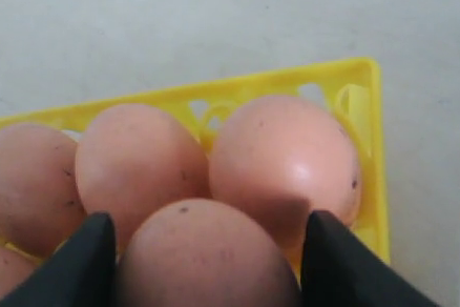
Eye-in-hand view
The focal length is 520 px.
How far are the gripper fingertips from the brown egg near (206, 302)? About 0.029 m
